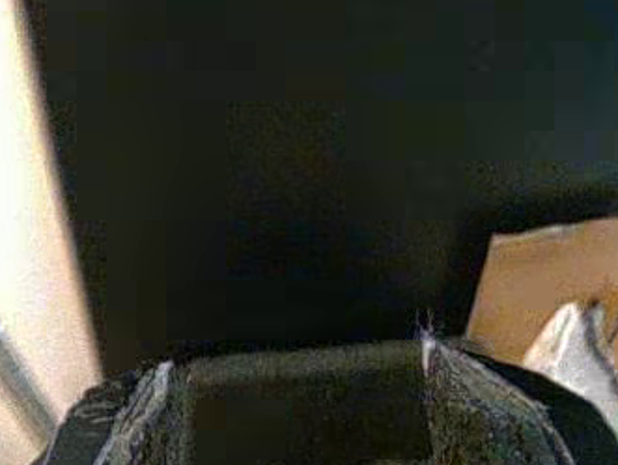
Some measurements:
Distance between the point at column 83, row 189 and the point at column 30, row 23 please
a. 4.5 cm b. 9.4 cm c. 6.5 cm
b
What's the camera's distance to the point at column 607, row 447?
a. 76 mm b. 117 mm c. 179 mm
a
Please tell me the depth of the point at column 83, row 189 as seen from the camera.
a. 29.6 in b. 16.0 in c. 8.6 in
b
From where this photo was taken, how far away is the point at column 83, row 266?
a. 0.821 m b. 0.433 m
b
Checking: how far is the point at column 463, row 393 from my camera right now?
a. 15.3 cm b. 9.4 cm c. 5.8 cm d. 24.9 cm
b
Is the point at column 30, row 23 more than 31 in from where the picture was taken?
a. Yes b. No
b
